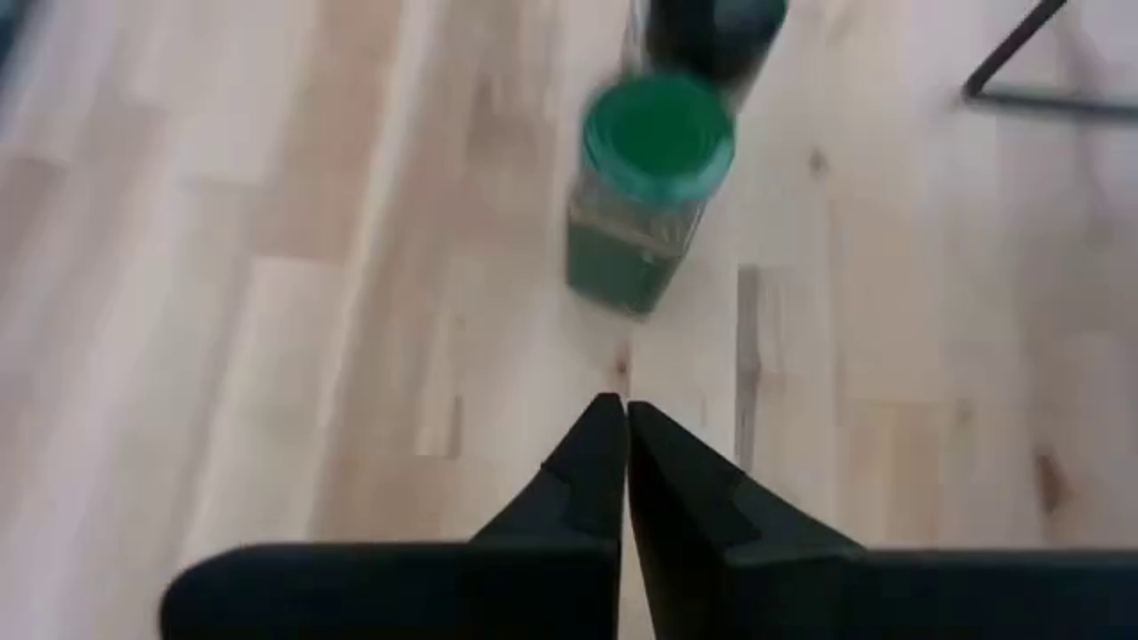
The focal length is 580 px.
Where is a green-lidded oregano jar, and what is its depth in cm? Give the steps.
Pixel: (658, 141)
Edge pixels: (581, 161), (701, 215)
Size in the image = √((701 - 581)² + (215 - 161)²) = 132 px
Real size ≈ 3.9 cm
Depth = focal length × real size / size in the image = 580 × 3.9 / 132 = 17.1 cm
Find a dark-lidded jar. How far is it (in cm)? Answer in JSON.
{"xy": [705, 38], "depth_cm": 17.5}
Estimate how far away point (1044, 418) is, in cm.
25.2
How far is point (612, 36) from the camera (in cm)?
30.0
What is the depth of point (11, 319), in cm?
25.3
